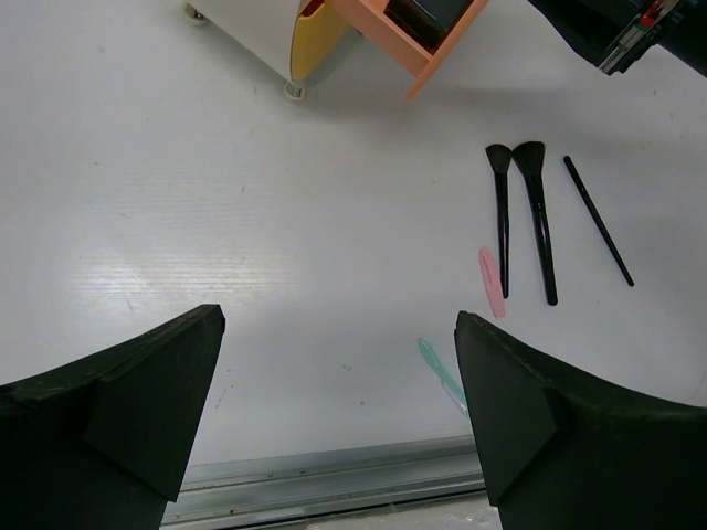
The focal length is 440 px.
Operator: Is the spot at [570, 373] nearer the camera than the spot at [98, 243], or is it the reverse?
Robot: The spot at [570, 373].
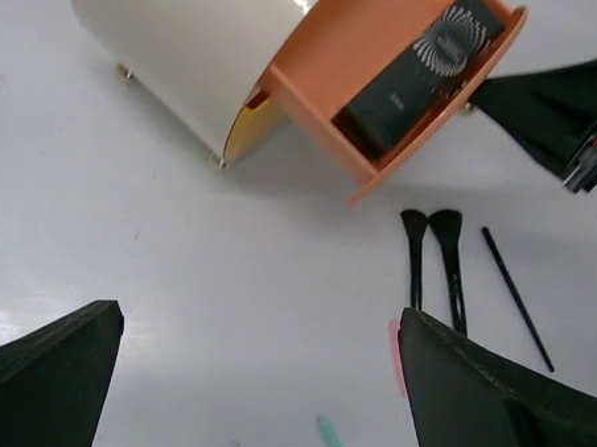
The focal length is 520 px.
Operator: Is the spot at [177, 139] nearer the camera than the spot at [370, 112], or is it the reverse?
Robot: The spot at [370, 112].
